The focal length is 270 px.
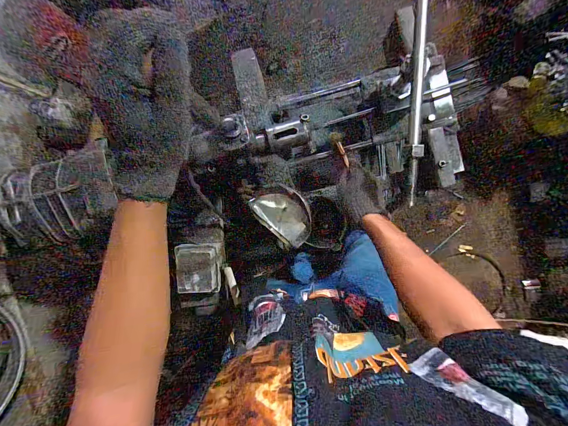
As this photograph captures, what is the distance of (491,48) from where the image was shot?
1.214m

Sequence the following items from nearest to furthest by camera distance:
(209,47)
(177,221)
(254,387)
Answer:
(254,387)
(209,47)
(177,221)

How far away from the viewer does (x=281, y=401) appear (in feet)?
0.797

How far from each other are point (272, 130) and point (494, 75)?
1194mm

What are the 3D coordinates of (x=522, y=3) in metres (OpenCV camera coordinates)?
(0.924, -0.813, 1.055)

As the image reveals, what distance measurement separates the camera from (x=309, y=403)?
0.763ft

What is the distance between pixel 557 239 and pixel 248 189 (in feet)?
4.764

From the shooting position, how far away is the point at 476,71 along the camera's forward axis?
1.274 metres

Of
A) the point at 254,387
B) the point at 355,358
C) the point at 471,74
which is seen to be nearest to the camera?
the point at 254,387

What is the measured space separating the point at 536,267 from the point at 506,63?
93.2 cm

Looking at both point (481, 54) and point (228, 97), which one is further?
point (481, 54)

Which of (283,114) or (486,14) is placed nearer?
(283,114)

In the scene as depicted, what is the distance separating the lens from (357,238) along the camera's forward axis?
2.064ft

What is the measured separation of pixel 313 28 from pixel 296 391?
2.255ft

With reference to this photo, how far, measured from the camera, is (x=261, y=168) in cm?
62.7

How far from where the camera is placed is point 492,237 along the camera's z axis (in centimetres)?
133.1

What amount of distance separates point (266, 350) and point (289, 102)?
0.548m

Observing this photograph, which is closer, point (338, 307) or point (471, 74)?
point (338, 307)

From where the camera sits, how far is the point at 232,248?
68.8 cm

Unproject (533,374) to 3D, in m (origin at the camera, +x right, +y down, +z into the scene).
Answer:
(0.212, 0.137, 0.231)

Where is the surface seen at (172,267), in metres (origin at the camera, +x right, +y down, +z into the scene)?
(-0.278, 0.137, 0.677)

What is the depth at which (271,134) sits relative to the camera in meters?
0.600

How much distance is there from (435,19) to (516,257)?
1.234 m
